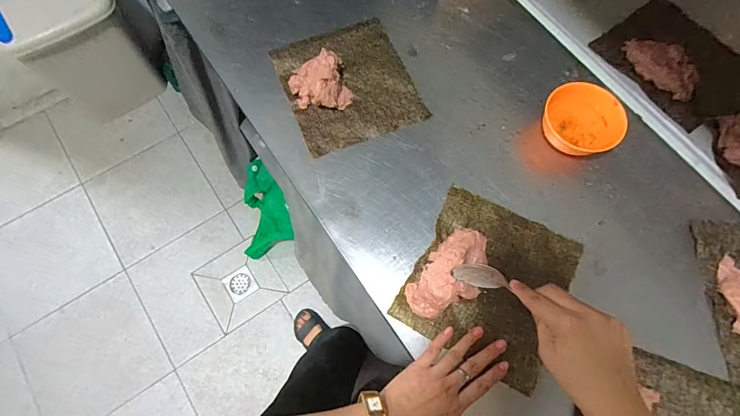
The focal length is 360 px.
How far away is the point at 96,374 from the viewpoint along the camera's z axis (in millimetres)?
1134

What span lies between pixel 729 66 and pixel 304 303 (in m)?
1.155

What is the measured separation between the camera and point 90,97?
1315 millimetres

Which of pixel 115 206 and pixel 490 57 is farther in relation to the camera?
pixel 115 206

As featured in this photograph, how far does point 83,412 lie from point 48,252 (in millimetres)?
566

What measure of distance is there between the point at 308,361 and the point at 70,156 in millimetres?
1252

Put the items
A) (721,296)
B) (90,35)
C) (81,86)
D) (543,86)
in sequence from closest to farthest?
(721,296) < (543,86) < (90,35) < (81,86)

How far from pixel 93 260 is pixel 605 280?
1477mm

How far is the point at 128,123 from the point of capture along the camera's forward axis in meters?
1.402

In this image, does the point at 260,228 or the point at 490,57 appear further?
the point at 260,228

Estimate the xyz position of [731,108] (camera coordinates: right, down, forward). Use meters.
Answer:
(0.537, -0.147, 0.553)

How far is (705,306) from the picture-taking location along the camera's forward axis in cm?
46.2

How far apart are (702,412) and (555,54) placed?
0.512 m

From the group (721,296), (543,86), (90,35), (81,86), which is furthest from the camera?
(81,86)

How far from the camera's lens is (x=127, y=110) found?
1.432 meters

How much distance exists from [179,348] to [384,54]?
3.752 feet

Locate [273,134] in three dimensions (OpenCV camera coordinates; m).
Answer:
(-0.135, -0.102, 0.500)

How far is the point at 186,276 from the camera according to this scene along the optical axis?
125.1 cm

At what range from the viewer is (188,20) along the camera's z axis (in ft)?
1.847

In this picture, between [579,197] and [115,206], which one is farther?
[115,206]

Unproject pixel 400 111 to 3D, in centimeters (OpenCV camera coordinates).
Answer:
(4.4, -14.2, 53.6)

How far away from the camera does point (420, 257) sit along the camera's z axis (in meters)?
0.460

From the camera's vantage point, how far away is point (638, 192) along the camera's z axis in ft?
1.670
